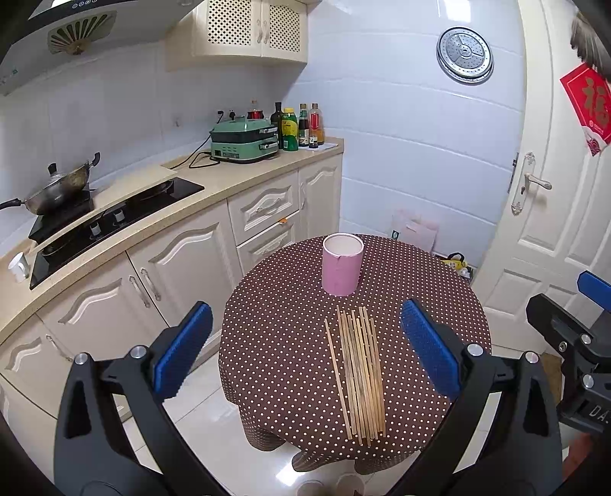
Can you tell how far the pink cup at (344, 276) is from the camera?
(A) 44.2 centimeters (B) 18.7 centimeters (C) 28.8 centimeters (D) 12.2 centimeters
(A)
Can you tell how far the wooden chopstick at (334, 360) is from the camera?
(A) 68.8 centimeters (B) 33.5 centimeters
(B)
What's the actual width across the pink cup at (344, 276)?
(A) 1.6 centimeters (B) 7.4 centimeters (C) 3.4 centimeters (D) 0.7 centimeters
(B)
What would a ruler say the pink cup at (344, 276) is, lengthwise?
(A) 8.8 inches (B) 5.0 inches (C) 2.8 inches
(B)
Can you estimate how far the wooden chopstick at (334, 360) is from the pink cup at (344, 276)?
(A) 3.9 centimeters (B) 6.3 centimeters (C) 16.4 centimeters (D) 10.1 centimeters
(C)
